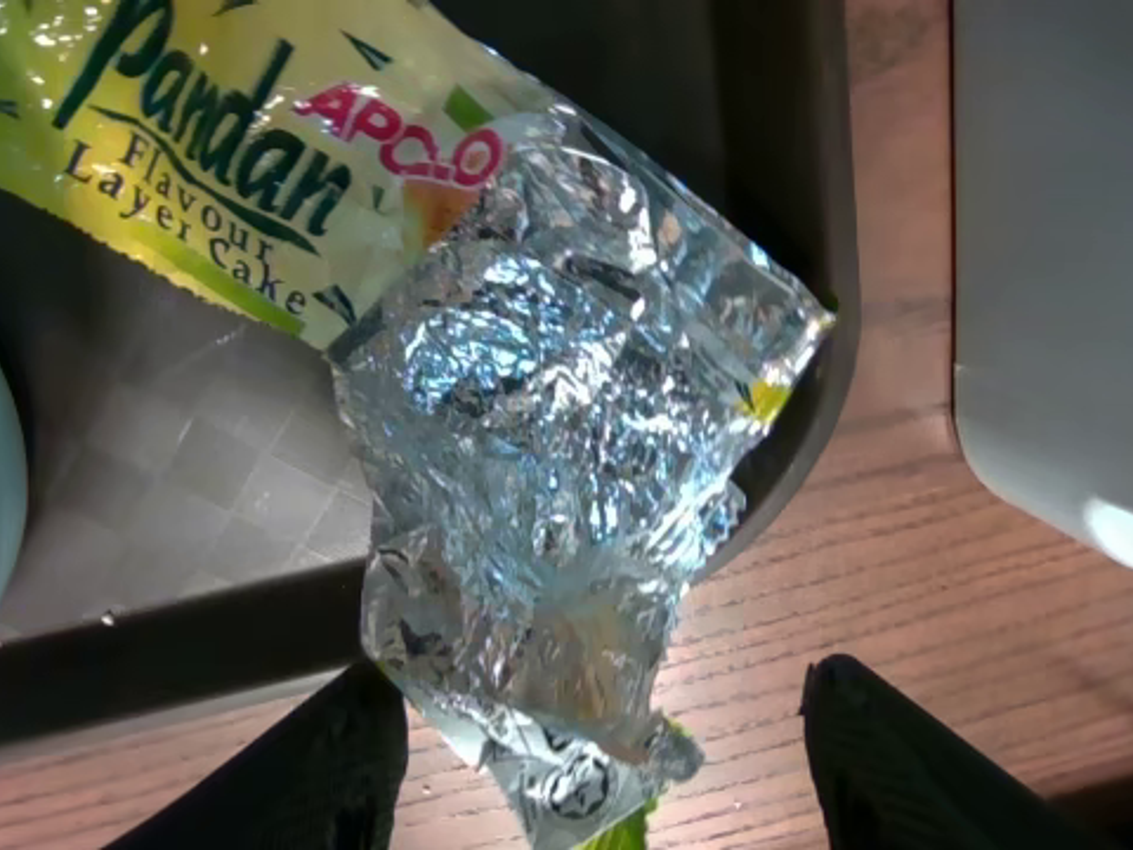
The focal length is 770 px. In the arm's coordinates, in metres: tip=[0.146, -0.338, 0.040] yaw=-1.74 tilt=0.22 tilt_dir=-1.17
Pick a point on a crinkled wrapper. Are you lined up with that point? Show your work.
Crinkled wrapper: pixel (574, 362)
Going straight down, the gripper lands at: (590, 697)
Gap right in the picture ≈ 0.000 m
Gap up in the picture ≈ 0.040 m
Picture right, in the arm's axes = (cos(yaw), sin(yaw)) = (cos(-1.74), sin(-1.74)) = (-0.168, -0.986)
Picture up, in the arm's axes = (-sin(yaw), cos(yaw)) = (0.986, -0.168)
Move = gap right · picture right + gap up · picture up = 0.000 · (-0.168, -0.986) + 0.040 · (0.986, -0.168) = (0.039, -0.007) m
Goal = tip + move = (0.146, -0.338) + (0.039, -0.007) = (0.185, -0.345) m
Length of the move = √(0.039² + (-0.007)²) = 0.040 m
Lined up (within 0.02 m)? 0.040 ≥ 0.02, so no
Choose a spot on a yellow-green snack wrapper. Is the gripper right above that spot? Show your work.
Yellow-green snack wrapper: pixel (258, 140)
Going straight down, the gripper lands at: (590, 697)
Gap right in the picture ≈ -0.039 m
Gap up in the picture ≈ 0.065 m
Picture right, in the arm's axes = (cos(yaw), sin(yaw)) = (cos(-1.74), sin(-1.74)) = (-0.168, -0.986)
Picture up, in the arm's axes = (-sin(yaw), cos(yaw)) = (0.986, -0.168)
Move = gap right · picture right + gap up · picture up = -0.039 · (-0.168, -0.986) + 0.065 · (0.986, -0.168) = (0.071, 0.028) m
Goal = tip + move = (0.146, -0.338) + (0.071, 0.028) = (0.217, -0.310) m
Length of the move = √(0.071² + 0.028²) = 0.076 m
Lined up (within 0.02 m)? 0.076 ≥ 0.02, so no
